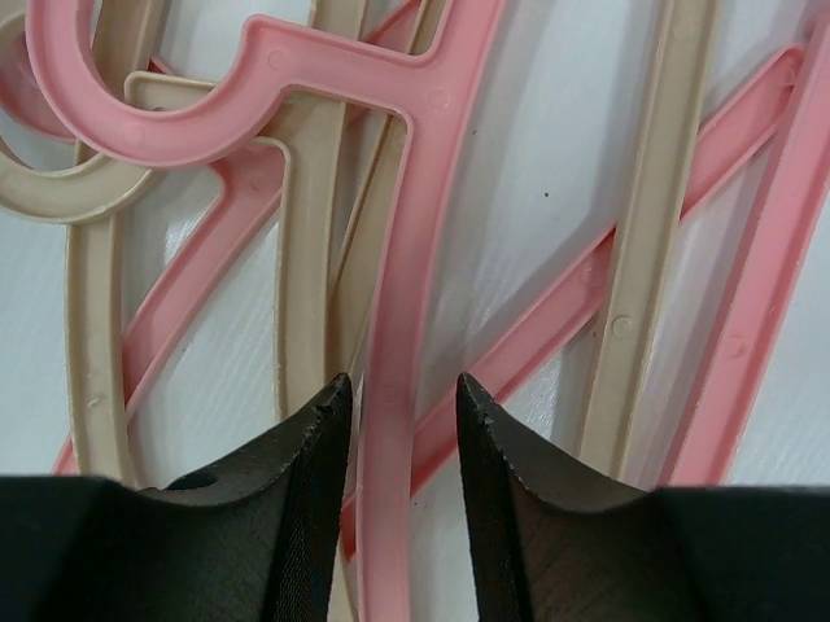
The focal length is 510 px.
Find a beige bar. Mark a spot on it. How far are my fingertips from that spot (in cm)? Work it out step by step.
Where the fingertips would meet: at (402, 384), depth: about 14.9 cm
Beige bar: at (687, 26), depth: about 13.9 cm
Forward = object depth - fingertip depth = 13.9 - 14.9 = -1.0 cm
Right of the fingertips: about 7.9 cm
Down from the fingertips: about -10.0 cm
Distance = sqrt(forward^2 + right^2 + down^2) = sqrt((-1.0)^2 + 7.9^2 + (-10.0)^2) = 12.8 cm
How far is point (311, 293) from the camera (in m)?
0.15
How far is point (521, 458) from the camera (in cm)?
8.6
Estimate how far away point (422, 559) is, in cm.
17.3
